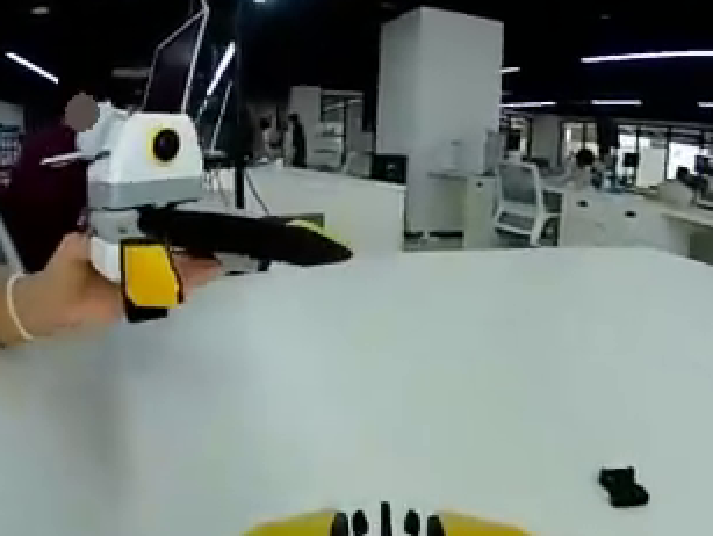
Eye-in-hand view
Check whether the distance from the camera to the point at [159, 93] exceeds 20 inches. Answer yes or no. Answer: Yes
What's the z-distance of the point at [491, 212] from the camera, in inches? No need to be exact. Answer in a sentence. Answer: The distance from the camera to the point at [491, 212] is 150 inches.
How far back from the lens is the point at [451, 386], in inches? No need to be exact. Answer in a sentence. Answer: In camera coordinates, the point at [451, 386] has a depth of 13 inches.
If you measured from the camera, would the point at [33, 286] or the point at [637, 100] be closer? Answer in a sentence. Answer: In this photo, of the point at [33, 286] and the point at [637, 100], the one closer to the camera is the point at [33, 286].
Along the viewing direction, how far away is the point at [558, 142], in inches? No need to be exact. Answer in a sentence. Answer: The point at [558, 142] is at a depth of 210 inches.
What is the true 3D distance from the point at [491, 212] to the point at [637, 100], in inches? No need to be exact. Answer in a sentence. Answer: The point at [637, 100] lies at a distance from the point at [491, 212] of about 112 inches.
